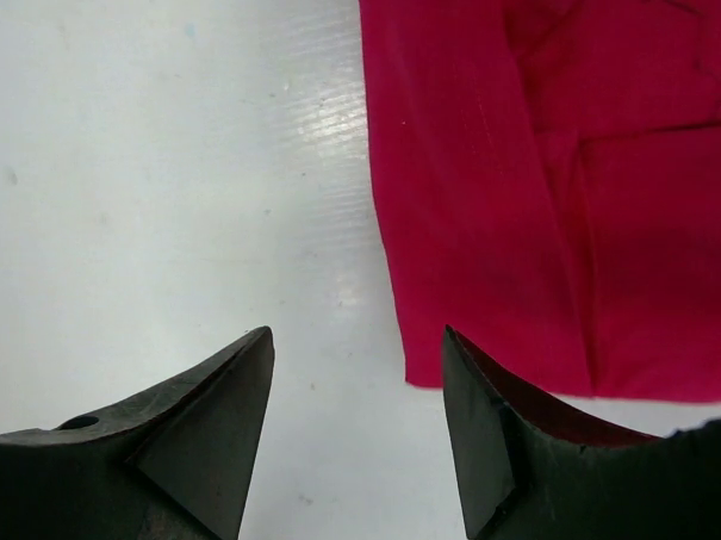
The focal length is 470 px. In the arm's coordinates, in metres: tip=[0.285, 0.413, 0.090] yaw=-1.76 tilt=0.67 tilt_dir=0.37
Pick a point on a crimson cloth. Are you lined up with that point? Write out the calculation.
Crimson cloth: pixel (557, 140)
Where the gripper would land if it went straight down: (420, 281)
Error right in the picture ≈ 0.051 m
Error up in the picture ≈ 0.061 m
Picture right, in the arm's axes = (cos(yaw), sin(yaw)) = (cos(-1.76), sin(-1.76)) = (-0.188, -0.982)
Picture up, in the arm's axes = (-sin(yaw), cos(yaw)) = (0.982, -0.188)
Move = error right · picture right + error up · picture up = 0.051 · (-0.188, -0.982) + 0.061 · (0.982, -0.188) = (0.050, -0.062) m
Goal = tip + move = (0.285, 0.413) + (0.050, -0.062) = (0.335, 0.351) m
Distance to move = √(0.050² + (-0.062)²) = 0.080 m
Lined up (within 0.02 m)? 0.080 ≥ 0.02, so no
